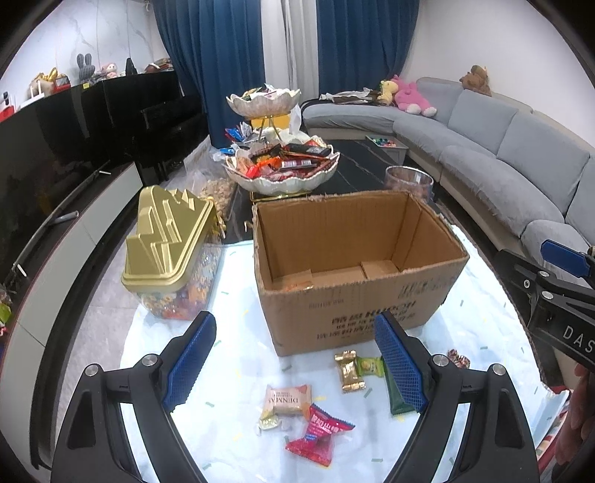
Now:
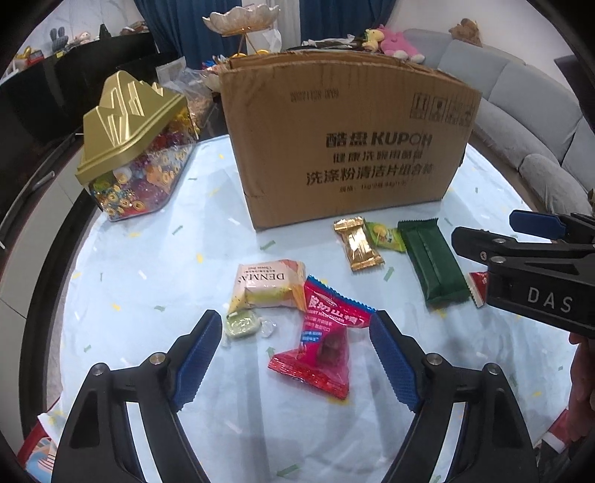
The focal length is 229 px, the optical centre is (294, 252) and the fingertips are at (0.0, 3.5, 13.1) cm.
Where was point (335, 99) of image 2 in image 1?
[340, 303]
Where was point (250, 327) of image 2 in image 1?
[274, 425]
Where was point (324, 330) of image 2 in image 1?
[318, 435]
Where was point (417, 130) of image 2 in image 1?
[403, 302]
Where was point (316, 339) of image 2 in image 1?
[314, 438]
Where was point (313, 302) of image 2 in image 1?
[314, 418]
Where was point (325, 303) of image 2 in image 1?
[321, 419]
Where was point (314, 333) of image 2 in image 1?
[313, 435]
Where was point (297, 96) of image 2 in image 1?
[313, 305]
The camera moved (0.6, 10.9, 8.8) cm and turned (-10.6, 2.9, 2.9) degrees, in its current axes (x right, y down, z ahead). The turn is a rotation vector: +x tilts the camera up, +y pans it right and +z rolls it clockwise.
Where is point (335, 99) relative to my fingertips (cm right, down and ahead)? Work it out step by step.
In image 1: (340, 303)
Lens distortion: too large to triangulate
Depth: about 12.6 cm
Right of the camera: about 2.7 cm
Down from the camera: about -10.2 cm
From the fingertips = (right, down, depth) - fingertips = (2.7, -10.2, 12.6) - (0.0, 3.5, 13.1) = (2.7, -13.7, -0.5) cm
If I closed now, would that point be between the fingertips? no
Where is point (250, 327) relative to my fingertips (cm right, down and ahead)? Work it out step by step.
In image 1: (274, 425)
Lens distortion: too large to triangulate
Depth: about 16.0 cm
Right of the camera: about -3.3 cm
Down from the camera: about 5.5 cm
From the fingertips = (right, down, depth) - fingertips = (-3.3, 5.5, 16.0) - (0.0, 3.5, 13.1) = (-3.3, 2.0, 2.9) cm
If I closed now, would that point be between the fingertips? no
